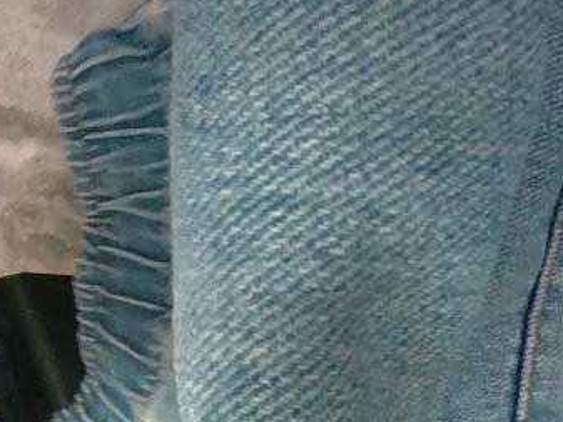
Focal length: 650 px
### What is the distance between pixel <254, 362> and pixel <39, 384>, measured point to point?
A. 45 centimeters
B. 22 centimeters
B

### What is the distance between pixel <334, 9> and pixel <251, 387>, measured point to point?
A. 4 centimeters
B. 2 centimeters
A

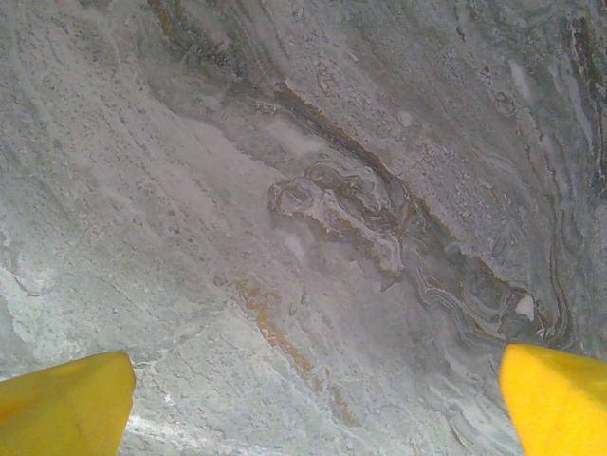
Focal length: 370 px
### What is the distance between pixel <116, 41> and pixel <199, 427>, measured point to point?
A. 21 centimeters
B. 10 centimeters
A

### What is the distance between pixel <333, 354> and pixel <186, 284>, measured point to point?
A. 10 centimeters
B. 19 centimeters
A

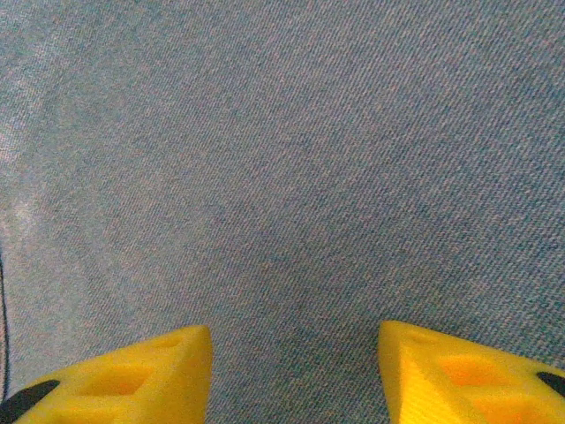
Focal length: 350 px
### What is the distance between pixel <179, 162> and pixel <369, 349>, measured point to point?
A. 2 centimeters
B. 4 centimeters
C. 8 centimeters
D. 6 centimeters
C

### What is the distance between pixel <412, 46> and pixel <336, 405>, measured point to point?
A. 5 centimeters
B. 10 centimeters
B

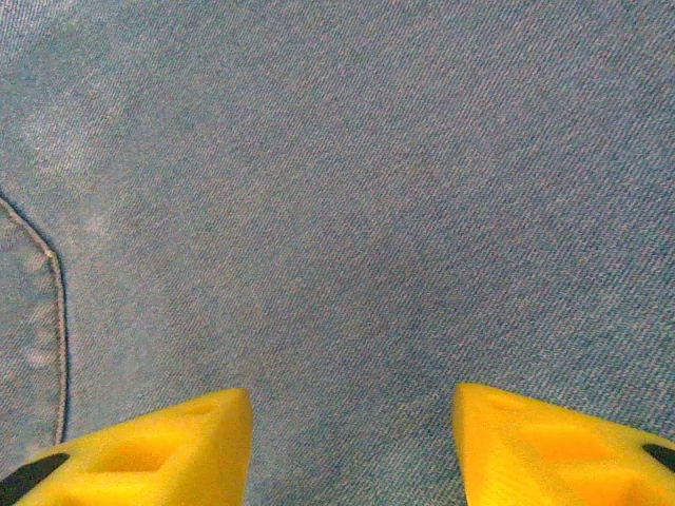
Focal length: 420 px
### What is the distance between pixel <167, 202> and pixel <492, 110>, measured point to point?
A. 11 centimeters
B. 6 centimeters
C. 21 centimeters
A

### What is the distance between pixel <107, 444> and pixel <635, 41>, measured point to point?
A. 29 centimeters
B. 8 centimeters
C. 15 centimeters
C

